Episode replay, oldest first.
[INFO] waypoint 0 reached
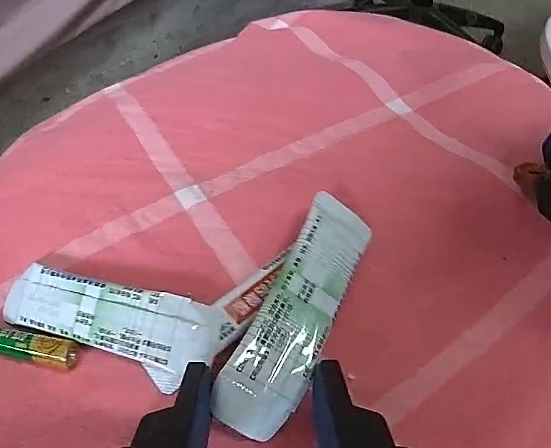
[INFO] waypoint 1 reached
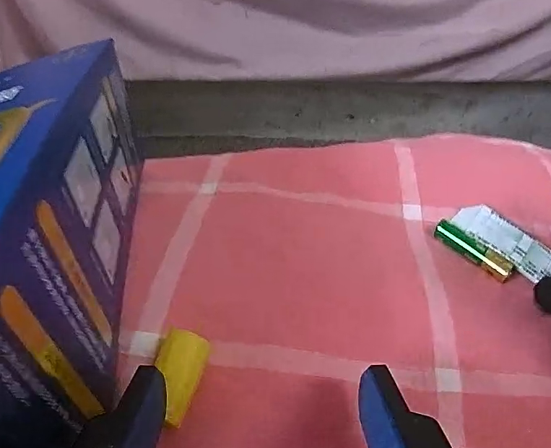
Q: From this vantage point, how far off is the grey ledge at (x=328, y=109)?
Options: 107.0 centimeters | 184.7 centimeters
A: 107.0 centimeters
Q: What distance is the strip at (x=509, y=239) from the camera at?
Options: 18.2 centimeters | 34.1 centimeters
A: 18.2 centimeters
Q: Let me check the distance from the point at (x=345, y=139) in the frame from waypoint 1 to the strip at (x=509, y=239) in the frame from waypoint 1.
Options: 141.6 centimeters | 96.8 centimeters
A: 96.8 centimeters
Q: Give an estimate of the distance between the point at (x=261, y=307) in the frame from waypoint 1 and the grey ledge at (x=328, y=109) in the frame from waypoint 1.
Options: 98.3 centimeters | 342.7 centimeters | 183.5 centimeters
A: 98.3 centimeters
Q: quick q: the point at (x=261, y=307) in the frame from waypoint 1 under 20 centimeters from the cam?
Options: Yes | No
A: Yes
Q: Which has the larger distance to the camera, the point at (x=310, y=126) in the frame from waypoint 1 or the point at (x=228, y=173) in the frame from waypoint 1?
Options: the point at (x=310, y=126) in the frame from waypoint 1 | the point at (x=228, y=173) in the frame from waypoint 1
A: the point at (x=310, y=126) in the frame from waypoint 1
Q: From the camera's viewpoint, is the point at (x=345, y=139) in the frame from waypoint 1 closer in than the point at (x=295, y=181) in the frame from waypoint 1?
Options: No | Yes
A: No
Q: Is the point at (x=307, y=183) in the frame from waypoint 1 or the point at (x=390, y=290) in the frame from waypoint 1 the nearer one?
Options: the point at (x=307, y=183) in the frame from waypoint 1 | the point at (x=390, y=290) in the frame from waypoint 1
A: the point at (x=390, y=290) in the frame from waypoint 1
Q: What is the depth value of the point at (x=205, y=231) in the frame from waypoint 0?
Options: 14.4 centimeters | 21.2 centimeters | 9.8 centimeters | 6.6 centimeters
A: 14.4 centimeters
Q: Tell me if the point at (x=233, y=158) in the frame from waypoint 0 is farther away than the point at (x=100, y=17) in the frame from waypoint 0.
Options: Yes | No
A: No
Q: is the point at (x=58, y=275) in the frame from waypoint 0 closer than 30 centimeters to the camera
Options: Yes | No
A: Yes
